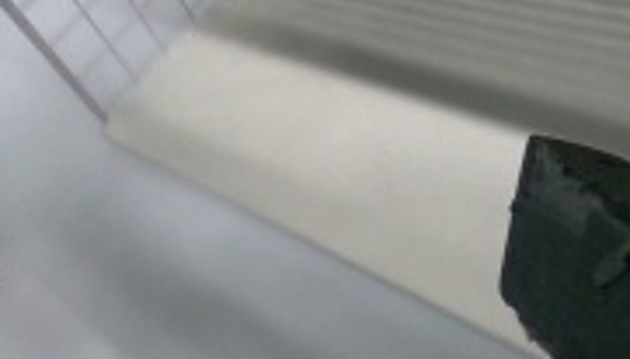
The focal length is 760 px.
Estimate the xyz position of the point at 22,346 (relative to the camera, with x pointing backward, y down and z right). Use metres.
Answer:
(-0.346, 0.080, -0.139)

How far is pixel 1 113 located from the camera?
46.6cm

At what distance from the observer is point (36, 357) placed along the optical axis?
1.115 ft

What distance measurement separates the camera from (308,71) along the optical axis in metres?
0.371

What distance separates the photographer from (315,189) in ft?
1.074

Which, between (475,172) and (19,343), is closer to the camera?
(475,172)

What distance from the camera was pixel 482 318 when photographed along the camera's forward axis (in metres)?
0.272

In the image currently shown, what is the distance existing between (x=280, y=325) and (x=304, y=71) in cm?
12.8

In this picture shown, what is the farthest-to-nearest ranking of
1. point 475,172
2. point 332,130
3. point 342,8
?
point 342,8 > point 332,130 > point 475,172

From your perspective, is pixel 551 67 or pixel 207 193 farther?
pixel 207 193

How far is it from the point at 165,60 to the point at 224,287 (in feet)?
0.488

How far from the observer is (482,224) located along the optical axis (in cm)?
29.3

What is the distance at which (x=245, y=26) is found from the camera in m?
0.408

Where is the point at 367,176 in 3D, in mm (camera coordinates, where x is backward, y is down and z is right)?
(-322, -2, 20)

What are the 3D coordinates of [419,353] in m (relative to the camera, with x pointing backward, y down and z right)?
(-0.284, 0.062, 0.036)

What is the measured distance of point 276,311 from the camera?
31.3 cm

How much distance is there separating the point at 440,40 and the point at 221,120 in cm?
10.8

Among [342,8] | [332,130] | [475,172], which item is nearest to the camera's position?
[475,172]

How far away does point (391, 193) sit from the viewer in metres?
0.314

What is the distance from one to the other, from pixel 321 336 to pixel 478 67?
13.1 centimetres

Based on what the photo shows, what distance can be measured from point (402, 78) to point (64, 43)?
250 millimetres

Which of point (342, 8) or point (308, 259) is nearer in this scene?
point (308, 259)

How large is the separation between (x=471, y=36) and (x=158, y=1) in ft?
0.702
